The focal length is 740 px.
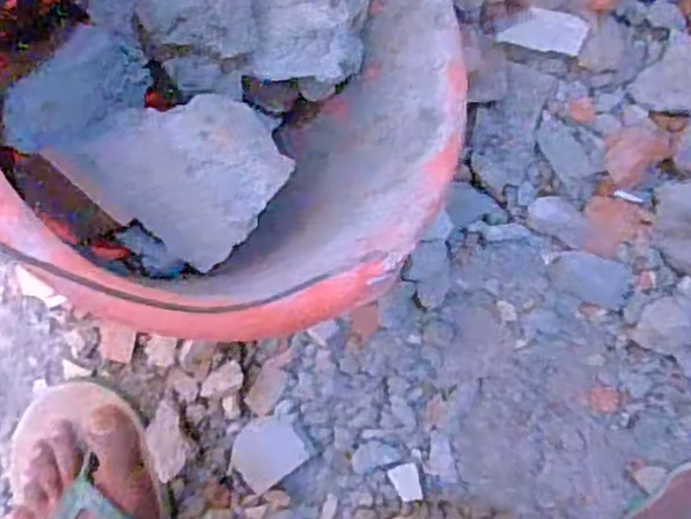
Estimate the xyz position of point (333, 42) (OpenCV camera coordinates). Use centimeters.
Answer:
(-0.6, -10.8, 35.9)

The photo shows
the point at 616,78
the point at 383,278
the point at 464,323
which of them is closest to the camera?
the point at 383,278

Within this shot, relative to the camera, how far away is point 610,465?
51.6 centimetres

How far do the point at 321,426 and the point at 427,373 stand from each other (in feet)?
0.285

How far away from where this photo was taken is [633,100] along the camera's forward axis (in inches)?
18.16

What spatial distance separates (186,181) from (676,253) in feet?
1.050

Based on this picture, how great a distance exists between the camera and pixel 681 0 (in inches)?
17.36

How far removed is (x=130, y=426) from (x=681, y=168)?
407mm

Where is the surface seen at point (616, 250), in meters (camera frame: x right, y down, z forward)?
(0.174, -0.007, 0.485)

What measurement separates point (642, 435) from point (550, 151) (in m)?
0.198

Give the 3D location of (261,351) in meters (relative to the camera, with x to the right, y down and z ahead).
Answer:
(-0.060, 0.063, 0.529)

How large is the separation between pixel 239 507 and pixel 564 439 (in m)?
0.233

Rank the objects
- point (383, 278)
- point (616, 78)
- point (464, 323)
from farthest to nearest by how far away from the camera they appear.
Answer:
point (464, 323) > point (616, 78) > point (383, 278)

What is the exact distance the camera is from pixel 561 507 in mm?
526

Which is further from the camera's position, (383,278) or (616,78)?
(616,78)

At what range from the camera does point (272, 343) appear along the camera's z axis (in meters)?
0.529

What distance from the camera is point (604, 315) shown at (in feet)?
1.621

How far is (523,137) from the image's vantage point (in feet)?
1.554

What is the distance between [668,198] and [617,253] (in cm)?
4.6

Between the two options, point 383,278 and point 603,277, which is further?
point 603,277

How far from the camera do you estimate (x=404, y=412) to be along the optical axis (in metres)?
0.530

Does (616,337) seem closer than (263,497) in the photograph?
Yes

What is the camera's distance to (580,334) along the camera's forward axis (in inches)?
19.60
